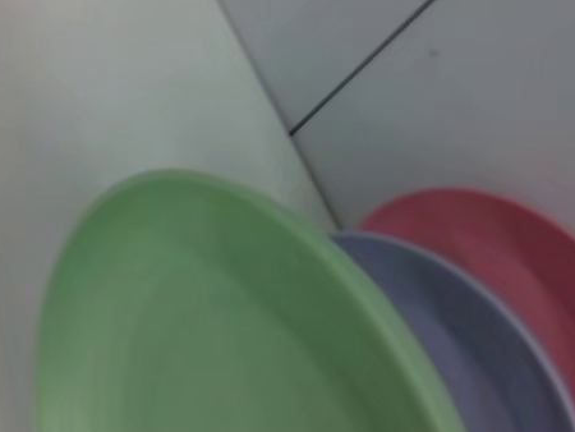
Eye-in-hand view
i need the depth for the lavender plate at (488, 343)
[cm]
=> 33.4 centimetres
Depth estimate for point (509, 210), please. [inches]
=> 16.0 inches
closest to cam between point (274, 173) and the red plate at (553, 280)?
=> the red plate at (553, 280)
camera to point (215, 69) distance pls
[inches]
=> 21.7 inches
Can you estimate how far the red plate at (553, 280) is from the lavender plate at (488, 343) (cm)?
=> 8.5 centimetres
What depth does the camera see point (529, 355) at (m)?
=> 0.314 metres
